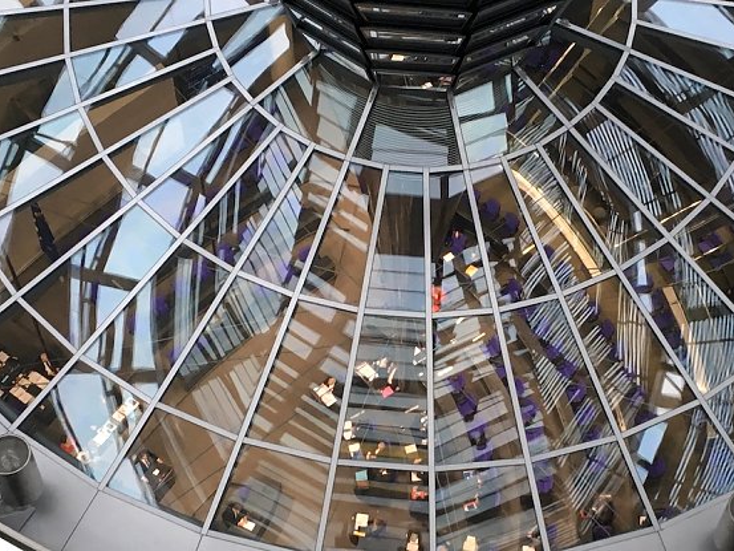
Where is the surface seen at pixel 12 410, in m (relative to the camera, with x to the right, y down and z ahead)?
(-7.54, 2.89, 24.36)

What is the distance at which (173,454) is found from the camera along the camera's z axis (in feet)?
79.4

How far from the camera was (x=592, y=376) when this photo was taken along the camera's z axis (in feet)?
80.5

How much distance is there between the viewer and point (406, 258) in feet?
82.2

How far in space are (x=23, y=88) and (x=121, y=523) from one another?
975cm

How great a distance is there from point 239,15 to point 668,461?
13.7 meters

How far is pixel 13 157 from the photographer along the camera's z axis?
82.1 ft

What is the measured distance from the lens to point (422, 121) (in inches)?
1006

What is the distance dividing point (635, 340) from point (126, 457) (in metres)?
11.3

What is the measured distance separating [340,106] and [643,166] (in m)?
6.94

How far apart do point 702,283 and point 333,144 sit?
8828mm

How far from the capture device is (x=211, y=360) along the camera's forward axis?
24.6m

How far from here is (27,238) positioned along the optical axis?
24.8 m

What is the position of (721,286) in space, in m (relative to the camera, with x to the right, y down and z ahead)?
(7.93, 0.24, 24.84)

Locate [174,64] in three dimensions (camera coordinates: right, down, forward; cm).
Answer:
(-428, -470, 2528)

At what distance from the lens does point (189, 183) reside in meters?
24.9

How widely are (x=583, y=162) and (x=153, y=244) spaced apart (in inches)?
381

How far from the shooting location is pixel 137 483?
24.1m
